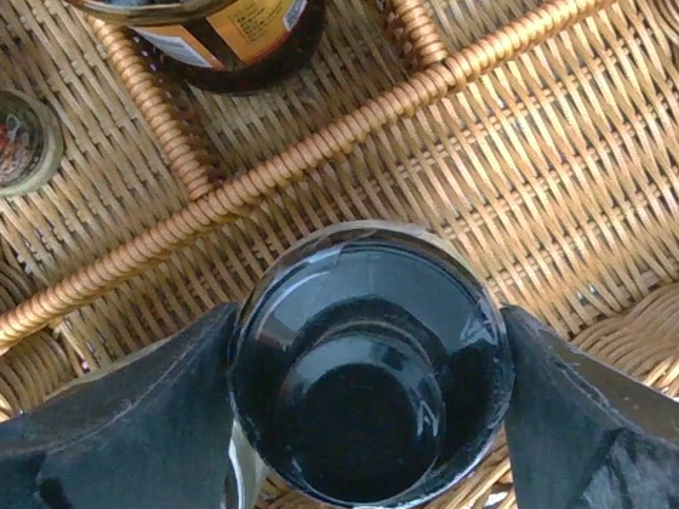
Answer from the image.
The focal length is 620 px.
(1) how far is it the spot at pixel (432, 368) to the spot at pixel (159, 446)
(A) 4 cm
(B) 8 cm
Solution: (A) 4 cm
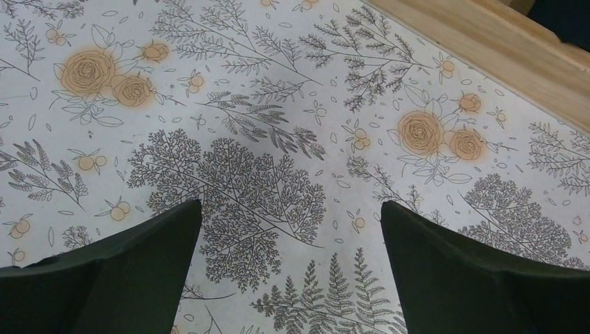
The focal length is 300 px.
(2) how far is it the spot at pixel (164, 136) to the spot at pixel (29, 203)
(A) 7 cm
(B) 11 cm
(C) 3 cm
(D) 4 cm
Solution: (B) 11 cm
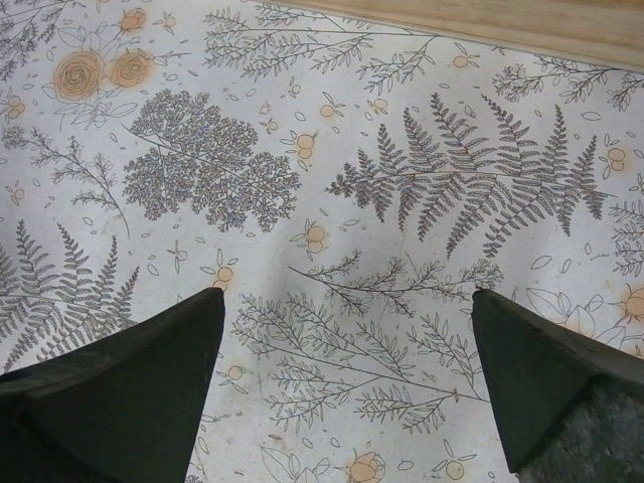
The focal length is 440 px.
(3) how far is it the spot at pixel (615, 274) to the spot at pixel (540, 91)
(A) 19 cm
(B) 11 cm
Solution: (B) 11 cm
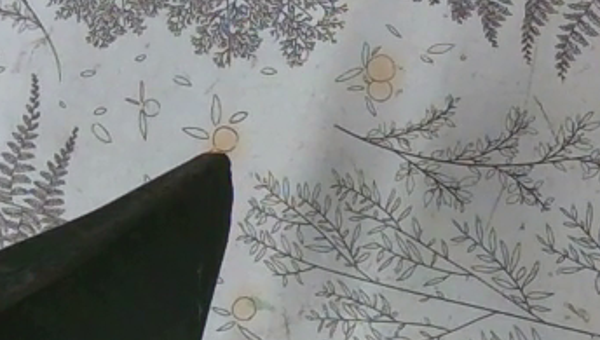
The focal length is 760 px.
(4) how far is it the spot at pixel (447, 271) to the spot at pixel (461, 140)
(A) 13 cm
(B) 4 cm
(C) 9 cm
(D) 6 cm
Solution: (B) 4 cm
